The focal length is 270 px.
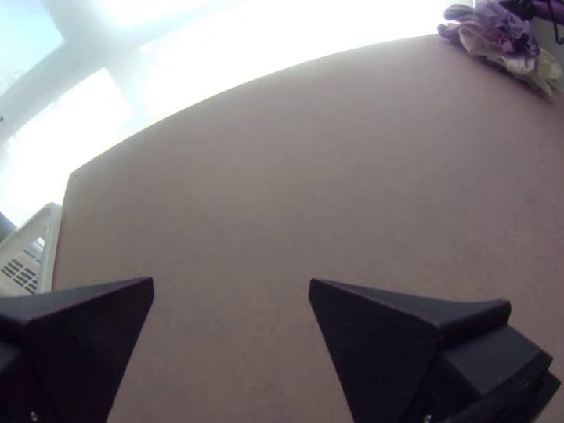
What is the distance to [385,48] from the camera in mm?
494

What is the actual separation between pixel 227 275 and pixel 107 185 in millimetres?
278

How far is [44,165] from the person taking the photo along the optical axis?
0.493 meters

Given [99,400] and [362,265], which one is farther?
[362,265]

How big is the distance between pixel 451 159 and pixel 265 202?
230mm

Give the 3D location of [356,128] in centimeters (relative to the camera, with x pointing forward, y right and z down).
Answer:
(33.3, 9.9, -10.7)

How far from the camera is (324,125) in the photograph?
34.7 centimetres

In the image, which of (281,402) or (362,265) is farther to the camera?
(362,265)

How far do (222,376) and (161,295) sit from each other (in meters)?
0.101

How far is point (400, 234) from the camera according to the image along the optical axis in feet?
0.760

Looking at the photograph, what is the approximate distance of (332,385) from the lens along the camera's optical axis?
0.543ft

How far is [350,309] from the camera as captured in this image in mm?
81

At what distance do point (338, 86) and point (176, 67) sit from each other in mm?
364

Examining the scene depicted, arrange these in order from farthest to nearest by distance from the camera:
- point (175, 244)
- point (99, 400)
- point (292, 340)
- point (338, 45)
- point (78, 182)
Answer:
point (338, 45), point (78, 182), point (175, 244), point (292, 340), point (99, 400)

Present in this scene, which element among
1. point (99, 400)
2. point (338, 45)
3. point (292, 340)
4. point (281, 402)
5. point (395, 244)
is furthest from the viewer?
point (338, 45)

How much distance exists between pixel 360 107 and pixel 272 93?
152 mm

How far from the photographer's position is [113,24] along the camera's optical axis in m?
0.389

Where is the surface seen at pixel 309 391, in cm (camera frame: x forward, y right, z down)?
(16.6, 2.6, 12.9)

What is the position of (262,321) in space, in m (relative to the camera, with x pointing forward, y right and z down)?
(0.206, -0.014, 0.089)

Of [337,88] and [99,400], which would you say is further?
[337,88]

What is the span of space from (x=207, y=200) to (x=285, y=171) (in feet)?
0.311

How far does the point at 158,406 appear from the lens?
0.164 m

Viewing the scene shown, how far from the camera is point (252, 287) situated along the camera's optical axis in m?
0.225
